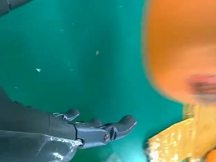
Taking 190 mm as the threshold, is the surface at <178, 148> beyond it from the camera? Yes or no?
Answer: yes
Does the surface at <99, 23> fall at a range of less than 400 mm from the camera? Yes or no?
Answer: yes
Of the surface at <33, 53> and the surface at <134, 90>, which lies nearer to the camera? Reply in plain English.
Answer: The surface at <33, 53>, by the look of it.
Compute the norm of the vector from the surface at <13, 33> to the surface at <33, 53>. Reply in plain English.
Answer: approx 31 mm
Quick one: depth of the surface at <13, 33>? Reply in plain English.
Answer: I'd say 178 mm.
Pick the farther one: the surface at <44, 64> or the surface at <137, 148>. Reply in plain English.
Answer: I'd go with the surface at <137, 148>.
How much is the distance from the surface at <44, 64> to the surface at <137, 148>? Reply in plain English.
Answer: That's roughly 263 mm.
